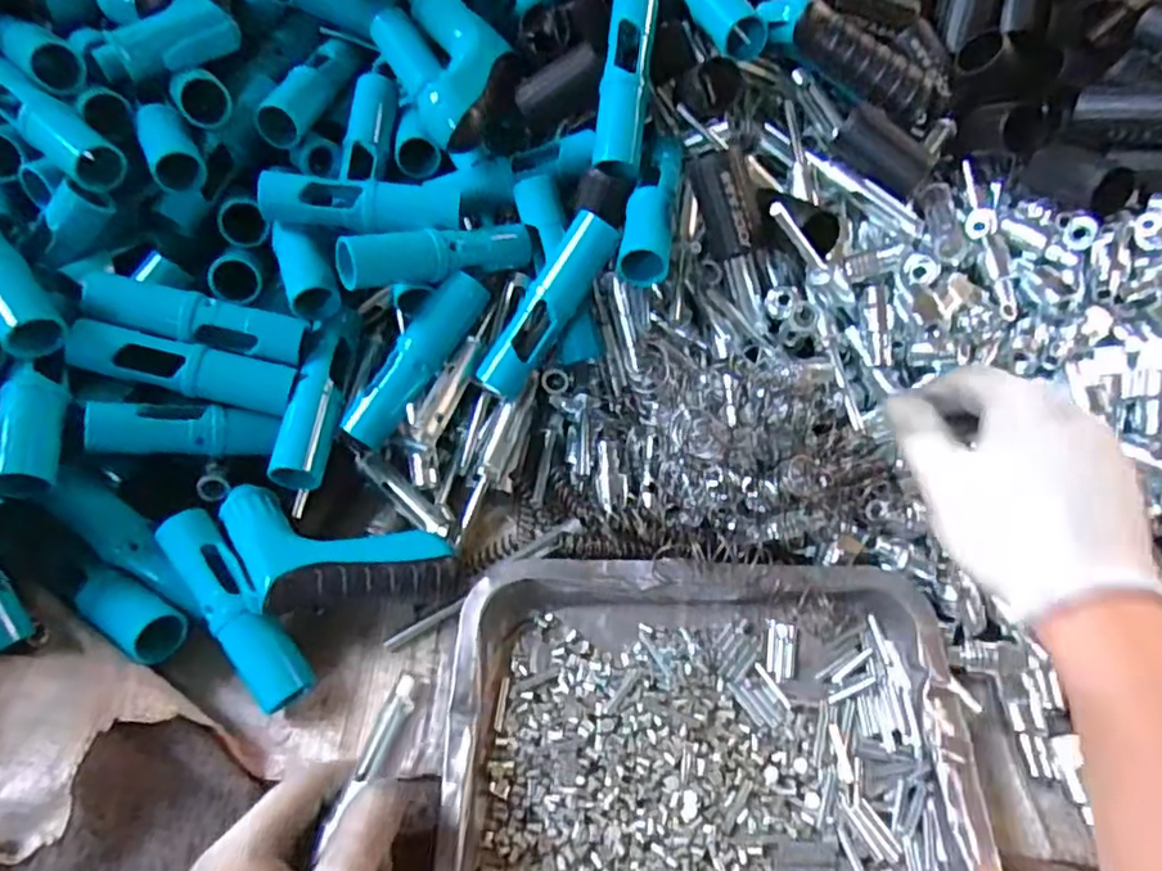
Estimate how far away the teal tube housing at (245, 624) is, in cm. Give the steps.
Edge pixels: (171, 516), (293, 700)
Real size ≈ 12.0 cm
Size in pixels = √((293 - 171)² + (700 - 516)²) = 221 px
Focal length ≈ 740 px
Depth = focal length × real size / size in pixels = 740 × 12.0 / 221 = 40.2 cm
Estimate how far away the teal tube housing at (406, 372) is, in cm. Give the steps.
Edge pixels: (475, 278), (353, 440)
Real size ≈ 12.6 cm
Size in pixels = √((475 - 353)² + (440 - 278)²) = 203 px
Depth = focal length × real size / size in pixels = 740 × 12.6 / 203 = 45.9 cm
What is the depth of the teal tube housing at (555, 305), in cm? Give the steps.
Edge pixels: (605, 221), (491, 393)
Real size ≈ 12.6 cm
Size in pixels = √((605 - 491)² + (393 - 221)²) = 206 px
Depth = focal length × real size / size in pixels = 740 × 12.6 / 206 = 45.3 cm
